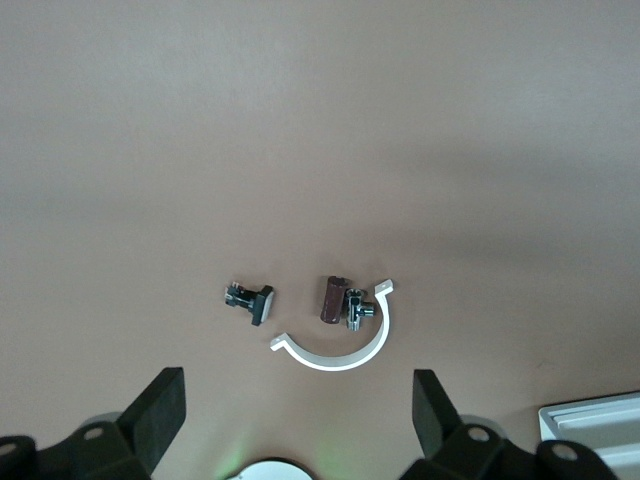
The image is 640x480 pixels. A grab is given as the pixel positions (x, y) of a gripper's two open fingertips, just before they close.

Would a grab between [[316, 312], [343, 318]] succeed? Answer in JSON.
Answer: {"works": true}

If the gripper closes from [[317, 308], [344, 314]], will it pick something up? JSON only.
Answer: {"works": true}

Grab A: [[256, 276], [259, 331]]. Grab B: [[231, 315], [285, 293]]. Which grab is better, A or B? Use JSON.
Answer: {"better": "A", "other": "slips"}

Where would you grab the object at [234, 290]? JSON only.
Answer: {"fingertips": [[229, 309], [276, 287]]}

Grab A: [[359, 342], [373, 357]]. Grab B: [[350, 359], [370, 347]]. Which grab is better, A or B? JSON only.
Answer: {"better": "A", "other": "too_narrow"}

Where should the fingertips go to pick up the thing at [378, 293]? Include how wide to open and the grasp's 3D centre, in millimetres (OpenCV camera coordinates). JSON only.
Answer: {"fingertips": [[370, 319], [398, 322]], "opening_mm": 41, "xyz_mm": [88, 111, 561]}

